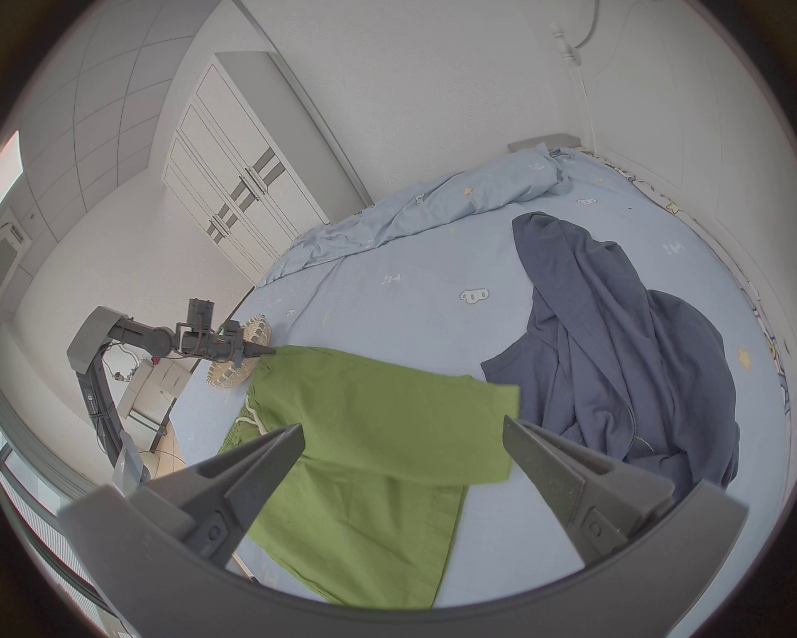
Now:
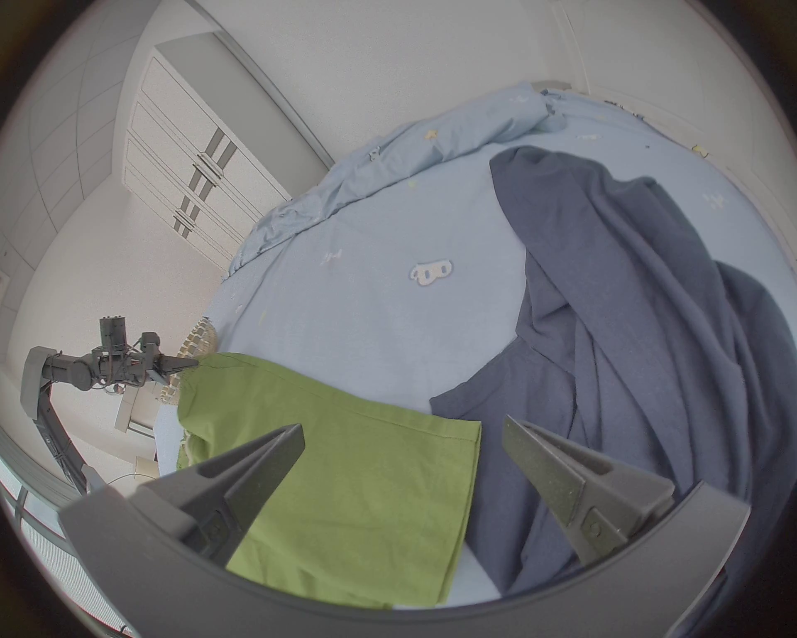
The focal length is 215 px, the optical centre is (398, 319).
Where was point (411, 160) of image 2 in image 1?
[451, 210]
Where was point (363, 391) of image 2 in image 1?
[435, 363]
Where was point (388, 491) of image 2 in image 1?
[462, 411]
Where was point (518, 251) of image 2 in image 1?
[529, 285]
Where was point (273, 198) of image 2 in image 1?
[312, 219]
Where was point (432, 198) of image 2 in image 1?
[470, 244]
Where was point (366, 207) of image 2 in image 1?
[414, 243]
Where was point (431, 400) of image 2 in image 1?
[481, 364]
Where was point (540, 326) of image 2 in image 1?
[539, 326]
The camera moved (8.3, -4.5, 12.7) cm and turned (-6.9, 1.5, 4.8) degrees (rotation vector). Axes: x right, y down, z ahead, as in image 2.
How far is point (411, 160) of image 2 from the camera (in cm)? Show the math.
Match in image 1: (451, 210)
Lens distortion: too large to triangulate
Depth by eye ≈ 42.2 cm
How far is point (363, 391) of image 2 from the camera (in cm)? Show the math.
Match in image 1: (435, 363)
Lens distortion: small
With the camera's turn undone = (435, 363) rotated by (6.9, -1.5, -4.8) degrees = (431, 334)
Shift in x = 431 − 363 = 68 px
Pixels from centre = 431 − 398 = 33 px
Depth = (focal length × move right − pixels from centre × move ahead) ÷ shift = (215 × 8.3 − 33 × 12.7) ÷ 68 = (1784.5 − 419.1) ÷ 68 = 1365.4 ÷ 68 = 20.1 cm
